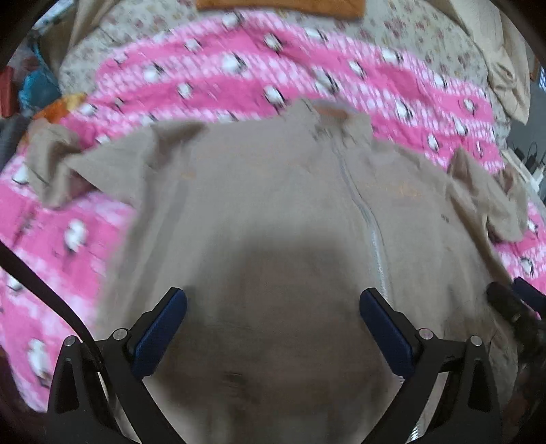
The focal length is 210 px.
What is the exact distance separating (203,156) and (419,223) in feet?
0.85

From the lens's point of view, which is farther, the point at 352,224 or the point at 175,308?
the point at 352,224

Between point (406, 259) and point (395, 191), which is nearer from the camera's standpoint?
point (406, 259)

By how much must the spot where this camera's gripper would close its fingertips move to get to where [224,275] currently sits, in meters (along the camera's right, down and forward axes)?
(-0.032, -0.004, 0.005)

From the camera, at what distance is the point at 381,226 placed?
0.17 m

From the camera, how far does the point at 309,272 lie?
0.464 ft

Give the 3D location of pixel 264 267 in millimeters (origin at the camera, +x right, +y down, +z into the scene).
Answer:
(-6, 26, 141)

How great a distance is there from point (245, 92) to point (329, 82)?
0.542ft

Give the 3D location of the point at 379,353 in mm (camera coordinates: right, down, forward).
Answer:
(70, 81, 107)

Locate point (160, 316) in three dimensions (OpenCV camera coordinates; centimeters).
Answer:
(-5.2, 4.0, 8.1)

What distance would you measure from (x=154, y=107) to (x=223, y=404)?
1.625 feet

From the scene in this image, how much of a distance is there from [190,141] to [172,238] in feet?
0.58

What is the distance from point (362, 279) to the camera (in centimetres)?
13.9

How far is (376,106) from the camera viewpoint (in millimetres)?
344

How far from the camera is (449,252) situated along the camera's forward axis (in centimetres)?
16.5

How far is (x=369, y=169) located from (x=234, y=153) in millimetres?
175

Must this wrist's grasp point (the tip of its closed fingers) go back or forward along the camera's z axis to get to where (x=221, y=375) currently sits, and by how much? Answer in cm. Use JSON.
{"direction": "back", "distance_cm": 3.4}

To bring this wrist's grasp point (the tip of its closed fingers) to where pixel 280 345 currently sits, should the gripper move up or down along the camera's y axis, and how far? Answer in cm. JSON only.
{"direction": "down", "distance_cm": 3.5}

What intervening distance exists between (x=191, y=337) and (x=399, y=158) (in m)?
0.37

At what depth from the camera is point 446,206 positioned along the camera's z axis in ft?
0.74

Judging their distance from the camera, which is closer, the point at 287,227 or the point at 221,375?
the point at 221,375

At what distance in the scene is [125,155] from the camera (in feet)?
0.52

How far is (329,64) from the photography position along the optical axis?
12.23 inches

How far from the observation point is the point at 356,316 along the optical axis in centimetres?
12.4

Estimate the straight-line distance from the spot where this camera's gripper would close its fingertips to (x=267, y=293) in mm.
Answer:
8

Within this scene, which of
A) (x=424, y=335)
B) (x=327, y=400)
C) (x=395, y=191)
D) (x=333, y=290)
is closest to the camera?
(x=424, y=335)

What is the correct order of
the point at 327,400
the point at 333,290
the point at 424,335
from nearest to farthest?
the point at 424,335 → the point at 327,400 → the point at 333,290
